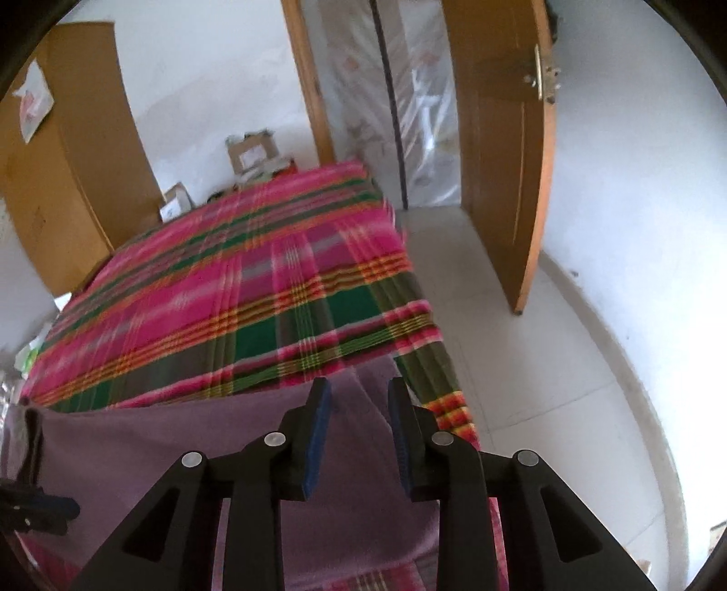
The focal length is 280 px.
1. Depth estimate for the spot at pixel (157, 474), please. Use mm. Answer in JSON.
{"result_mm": 122}
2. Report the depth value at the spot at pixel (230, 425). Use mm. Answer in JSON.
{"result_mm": 145}
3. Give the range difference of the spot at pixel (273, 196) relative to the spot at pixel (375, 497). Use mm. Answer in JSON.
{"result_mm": 336}
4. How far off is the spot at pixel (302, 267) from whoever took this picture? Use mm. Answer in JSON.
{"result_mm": 262}
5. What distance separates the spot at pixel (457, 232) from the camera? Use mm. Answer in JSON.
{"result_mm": 1509}
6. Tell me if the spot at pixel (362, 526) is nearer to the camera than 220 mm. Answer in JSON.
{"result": true}
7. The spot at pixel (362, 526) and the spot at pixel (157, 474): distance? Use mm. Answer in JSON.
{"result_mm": 134}
